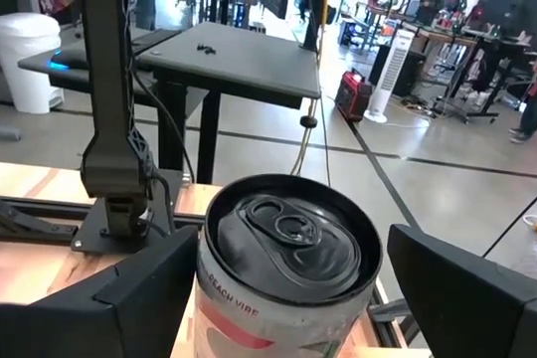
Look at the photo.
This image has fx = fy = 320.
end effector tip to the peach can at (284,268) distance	2.2 centimetres
